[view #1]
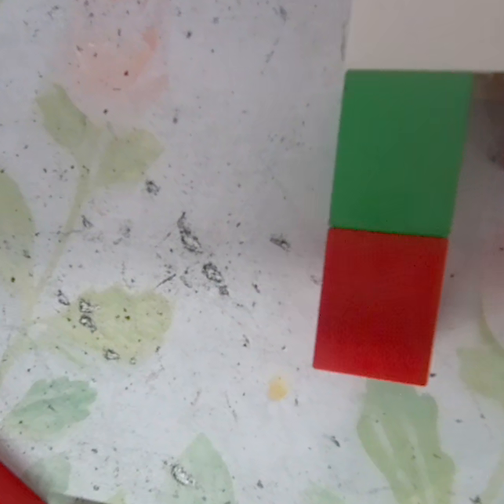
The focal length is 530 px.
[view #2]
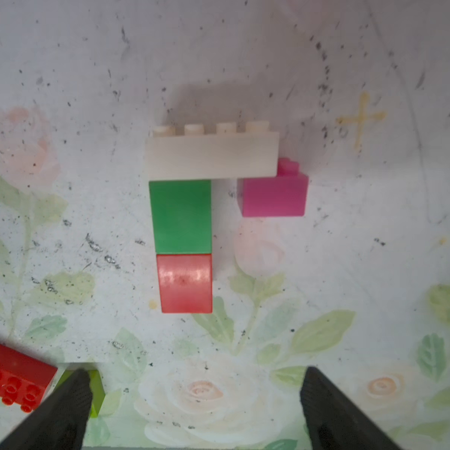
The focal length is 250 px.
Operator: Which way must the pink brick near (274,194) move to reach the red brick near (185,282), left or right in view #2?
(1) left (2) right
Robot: 1
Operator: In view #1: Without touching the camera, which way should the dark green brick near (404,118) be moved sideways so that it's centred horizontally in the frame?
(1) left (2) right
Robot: 1
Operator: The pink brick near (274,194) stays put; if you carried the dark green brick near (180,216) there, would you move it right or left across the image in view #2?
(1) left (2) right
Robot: 2
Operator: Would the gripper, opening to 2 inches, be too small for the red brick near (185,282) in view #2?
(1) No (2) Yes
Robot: 1
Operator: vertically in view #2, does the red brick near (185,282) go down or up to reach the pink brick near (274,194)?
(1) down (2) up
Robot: 2
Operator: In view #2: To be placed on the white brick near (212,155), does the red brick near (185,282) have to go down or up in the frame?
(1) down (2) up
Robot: 2
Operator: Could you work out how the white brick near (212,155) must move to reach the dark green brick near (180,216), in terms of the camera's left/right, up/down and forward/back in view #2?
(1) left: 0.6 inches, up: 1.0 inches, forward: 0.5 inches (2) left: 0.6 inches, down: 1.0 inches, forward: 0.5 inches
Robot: 2
